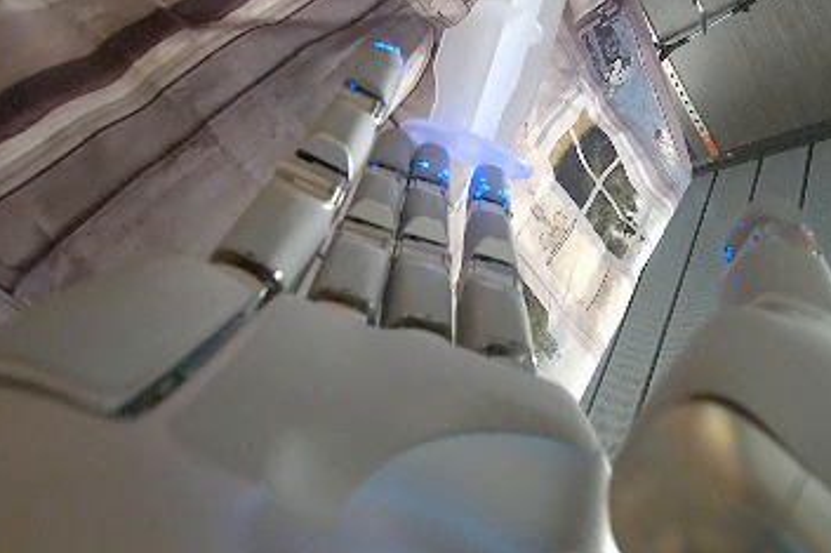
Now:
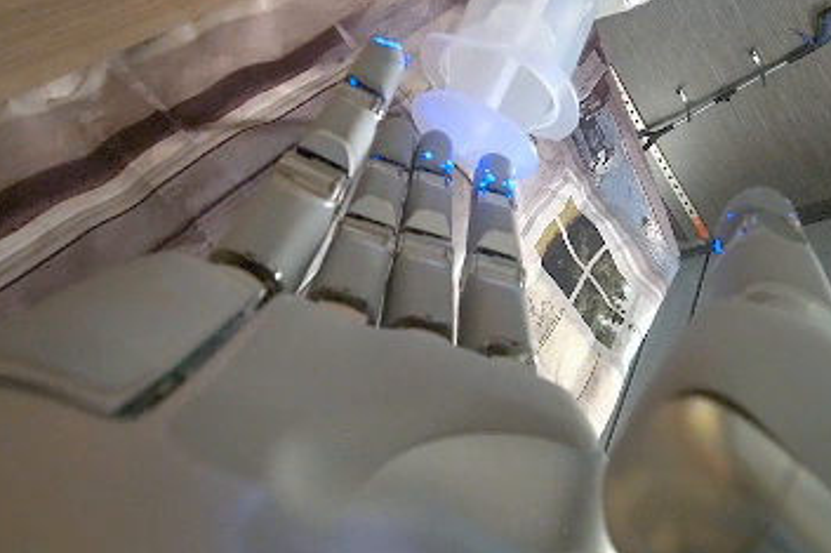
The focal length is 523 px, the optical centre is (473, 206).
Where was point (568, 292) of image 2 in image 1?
[580, 204]
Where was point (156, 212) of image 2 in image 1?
[166, 114]
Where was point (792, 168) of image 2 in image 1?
[809, 83]
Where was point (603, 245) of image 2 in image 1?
[616, 158]
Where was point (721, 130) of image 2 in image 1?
[738, 43]
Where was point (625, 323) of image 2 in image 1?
[636, 235]
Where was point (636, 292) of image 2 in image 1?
[648, 205]
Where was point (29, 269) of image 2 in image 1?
[42, 169]
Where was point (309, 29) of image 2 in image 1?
out of view
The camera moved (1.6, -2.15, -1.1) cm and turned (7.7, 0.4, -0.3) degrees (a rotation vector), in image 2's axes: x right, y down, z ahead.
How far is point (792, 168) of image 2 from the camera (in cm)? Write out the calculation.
Match in image 1: (809, 83)
Lens distortion: small, but non-square pixels can throw off triangulation
Estimated depth: about 206.0 cm
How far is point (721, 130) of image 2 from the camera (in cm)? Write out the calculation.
Match in image 1: (738, 43)
Lens distortion: small, but non-square pixels can throw off triangulation
Estimated depth: about 210.8 cm
